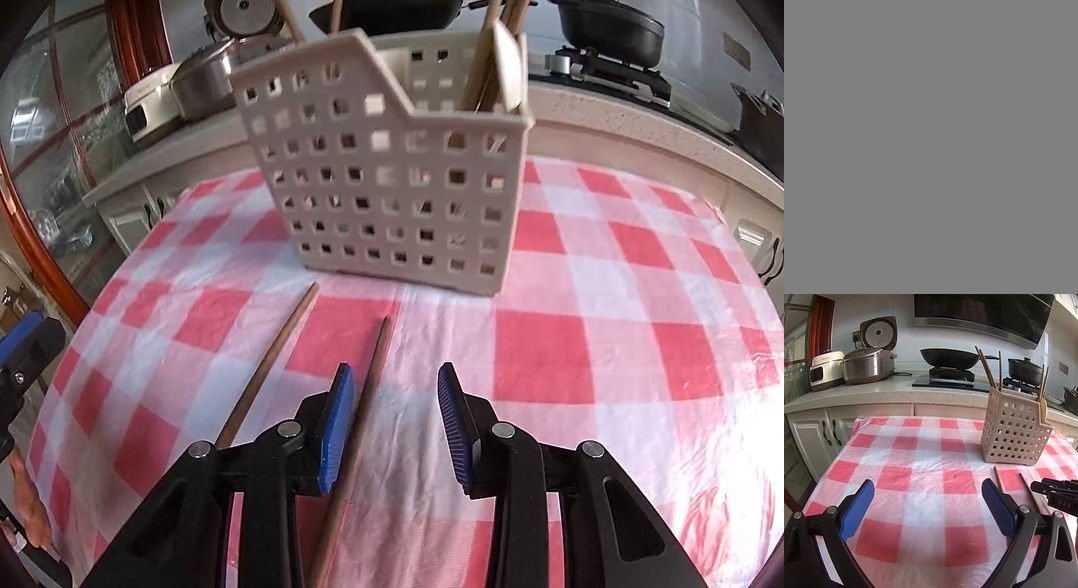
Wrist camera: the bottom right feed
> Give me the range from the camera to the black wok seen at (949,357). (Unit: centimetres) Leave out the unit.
52.9
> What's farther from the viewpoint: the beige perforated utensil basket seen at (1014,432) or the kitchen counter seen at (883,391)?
kitchen counter
